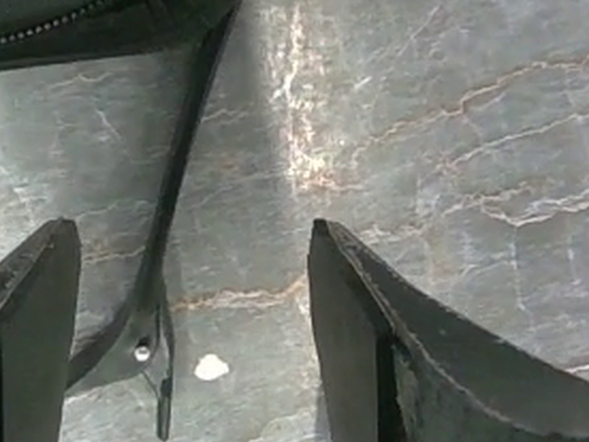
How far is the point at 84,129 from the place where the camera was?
0.171m

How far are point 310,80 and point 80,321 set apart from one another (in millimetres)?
73

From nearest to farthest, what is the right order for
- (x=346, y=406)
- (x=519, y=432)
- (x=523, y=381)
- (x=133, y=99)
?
1. (x=519, y=432)
2. (x=523, y=381)
3. (x=346, y=406)
4. (x=133, y=99)

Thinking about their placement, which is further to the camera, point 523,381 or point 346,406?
point 346,406

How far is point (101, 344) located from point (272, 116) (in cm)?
6.3

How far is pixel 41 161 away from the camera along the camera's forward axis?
17.2cm

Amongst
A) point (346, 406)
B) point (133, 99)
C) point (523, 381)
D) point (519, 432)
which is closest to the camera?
point (519, 432)

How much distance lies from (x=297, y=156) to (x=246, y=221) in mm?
18

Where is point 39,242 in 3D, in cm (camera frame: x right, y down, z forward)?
(-4.1, 0.3, 13.2)

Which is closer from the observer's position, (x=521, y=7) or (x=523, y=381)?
(x=523, y=381)

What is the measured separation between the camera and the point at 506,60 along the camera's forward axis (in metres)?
0.182

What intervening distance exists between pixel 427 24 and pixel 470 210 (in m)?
0.043

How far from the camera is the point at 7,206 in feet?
0.568

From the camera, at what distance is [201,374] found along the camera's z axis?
193 mm

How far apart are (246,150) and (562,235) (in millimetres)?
75

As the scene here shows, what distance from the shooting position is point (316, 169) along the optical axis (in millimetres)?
182

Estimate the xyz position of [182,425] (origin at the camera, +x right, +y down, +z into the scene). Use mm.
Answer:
(-26, 47, 196)

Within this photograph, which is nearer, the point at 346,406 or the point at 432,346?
the point at 432,346

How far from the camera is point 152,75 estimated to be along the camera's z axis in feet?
0.558

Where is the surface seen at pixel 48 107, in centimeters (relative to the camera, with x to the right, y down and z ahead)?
(-5.1, -2.3, 16.8)

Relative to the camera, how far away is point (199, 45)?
0.170 meters

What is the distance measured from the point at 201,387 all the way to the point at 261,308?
0.023 metres

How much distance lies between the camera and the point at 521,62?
18.3 centimetres
